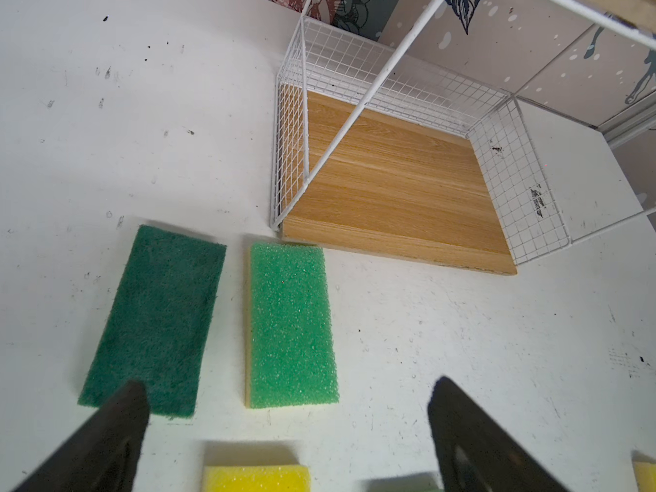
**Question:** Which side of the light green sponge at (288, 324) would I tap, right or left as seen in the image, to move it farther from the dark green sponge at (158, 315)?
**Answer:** Left

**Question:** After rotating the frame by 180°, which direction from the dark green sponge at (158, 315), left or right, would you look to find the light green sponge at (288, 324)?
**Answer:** Left

